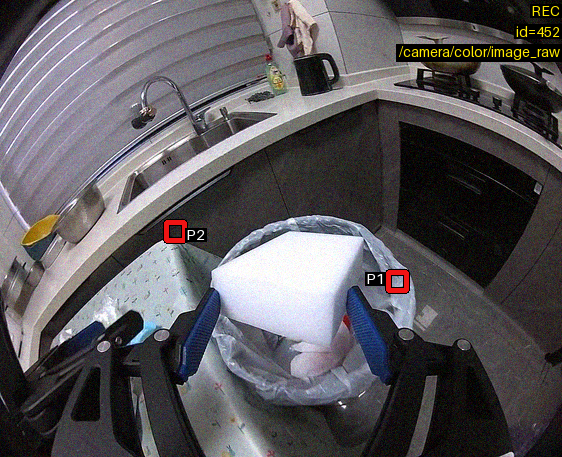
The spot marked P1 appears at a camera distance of 22.6 centimetres.
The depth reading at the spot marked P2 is 53.1 centimetres.
